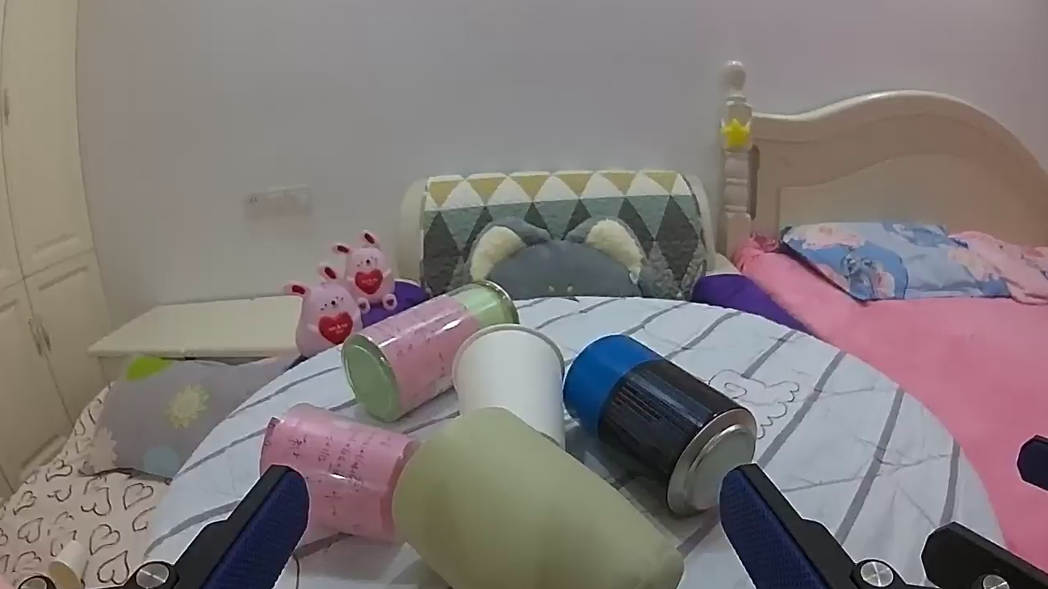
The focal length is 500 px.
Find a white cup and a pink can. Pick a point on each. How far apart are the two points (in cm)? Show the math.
White cup: pixel (510, 367), depth: about 28.1 cm
Pink can: pixel (349, 462), depth: about 21.4 cm
Difference across the image: about 8.3 cm
Depth difference = 28.1 - 21.4 = 6.7 cm
Distance = sqrt(difference across the image^2 + depth difference^2) = sqrt(8.3^2 + 6.7^2) = 10.7 cm
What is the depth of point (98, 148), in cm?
127.2
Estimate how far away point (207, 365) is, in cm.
105.0
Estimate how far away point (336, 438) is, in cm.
22.1
